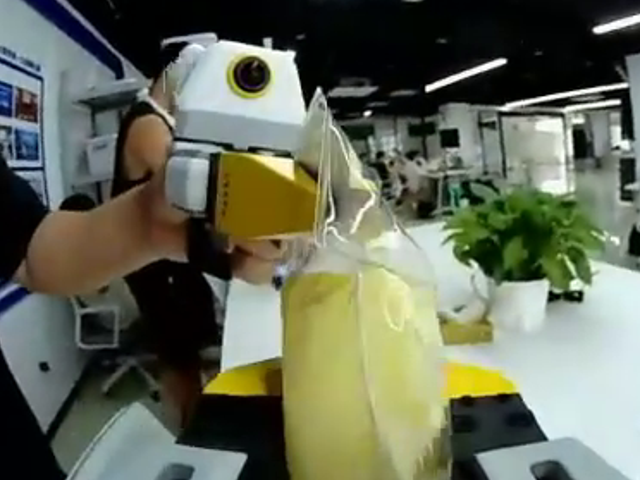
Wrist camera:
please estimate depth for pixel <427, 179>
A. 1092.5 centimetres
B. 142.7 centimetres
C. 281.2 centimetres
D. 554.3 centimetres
D. 554.3 centimetres
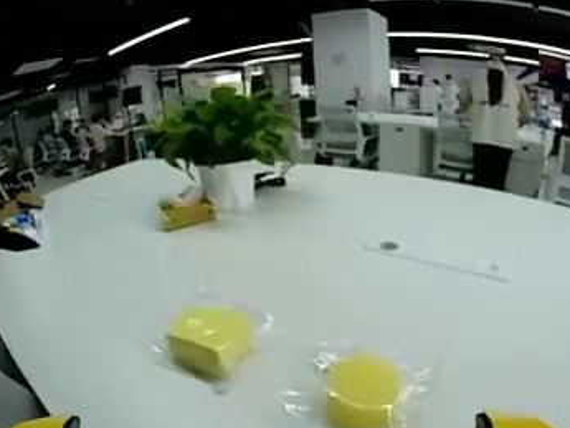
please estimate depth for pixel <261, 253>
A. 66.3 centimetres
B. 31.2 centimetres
A. 66.3 centimetres
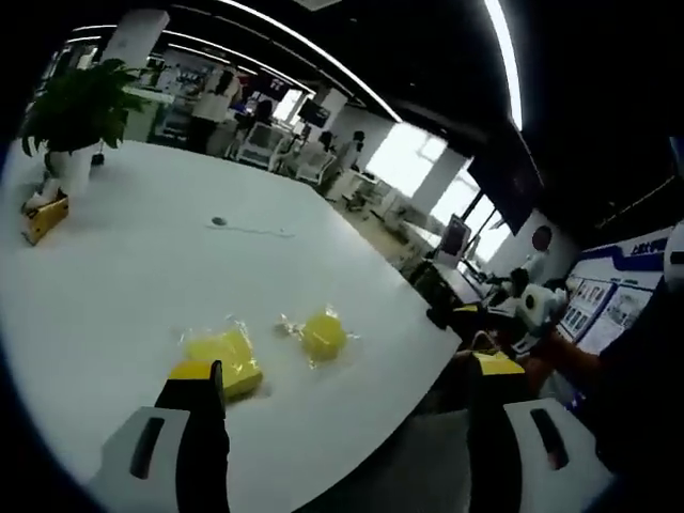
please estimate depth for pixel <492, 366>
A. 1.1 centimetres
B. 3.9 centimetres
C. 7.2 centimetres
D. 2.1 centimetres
C. 7.2 centimetres
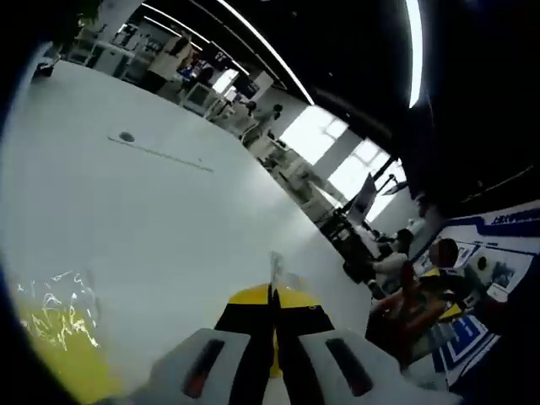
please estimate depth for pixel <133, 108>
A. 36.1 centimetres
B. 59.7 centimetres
A. 36.1 centimetres
